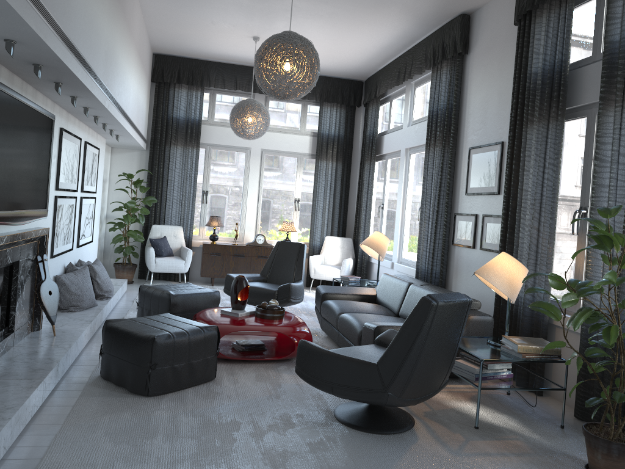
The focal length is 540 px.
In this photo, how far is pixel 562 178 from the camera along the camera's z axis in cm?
403

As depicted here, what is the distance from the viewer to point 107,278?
550 centimetres

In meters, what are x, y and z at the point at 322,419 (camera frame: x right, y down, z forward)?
(0.06, 1.18, 3.10)

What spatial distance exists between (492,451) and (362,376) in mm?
795

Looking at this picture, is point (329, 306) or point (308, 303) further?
point (308, 303)

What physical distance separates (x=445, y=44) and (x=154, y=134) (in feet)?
14.3

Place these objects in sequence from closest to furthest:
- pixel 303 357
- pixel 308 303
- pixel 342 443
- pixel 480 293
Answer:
pixel 342 443 < pixel 303 357 < pixel 480 293 < pixel 308 303

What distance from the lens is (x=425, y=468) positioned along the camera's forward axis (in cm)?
261

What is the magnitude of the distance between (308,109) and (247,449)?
21.3 ft

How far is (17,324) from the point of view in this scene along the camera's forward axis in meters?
3.62

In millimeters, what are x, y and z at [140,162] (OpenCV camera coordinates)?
(-2531, -746, 7965)

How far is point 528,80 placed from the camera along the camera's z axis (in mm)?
4255

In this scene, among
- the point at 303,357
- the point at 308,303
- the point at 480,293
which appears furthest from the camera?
the point at 308,303

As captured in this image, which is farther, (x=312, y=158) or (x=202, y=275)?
(x=312, y=158)

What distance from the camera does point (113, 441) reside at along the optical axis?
8.67ft

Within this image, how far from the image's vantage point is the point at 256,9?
19.1 feet

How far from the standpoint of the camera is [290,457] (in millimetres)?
2611

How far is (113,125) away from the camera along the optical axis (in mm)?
5365

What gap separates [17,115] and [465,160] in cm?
395

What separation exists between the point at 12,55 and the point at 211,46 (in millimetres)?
5021

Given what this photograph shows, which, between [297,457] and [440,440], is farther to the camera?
[440,440]

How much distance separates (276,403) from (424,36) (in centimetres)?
461

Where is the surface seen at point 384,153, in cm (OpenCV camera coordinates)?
(102, -85, 772)
